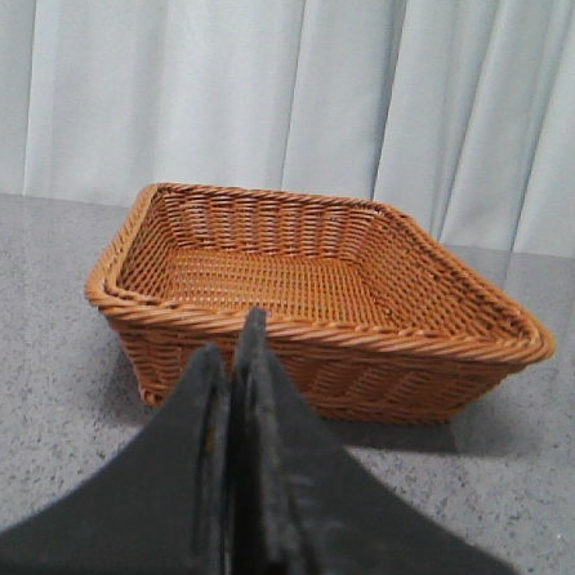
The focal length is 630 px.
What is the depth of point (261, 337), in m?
0.12
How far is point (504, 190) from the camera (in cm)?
80.0
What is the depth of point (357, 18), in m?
0.73
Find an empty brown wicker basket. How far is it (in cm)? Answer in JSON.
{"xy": [322, 299], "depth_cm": 50.3}
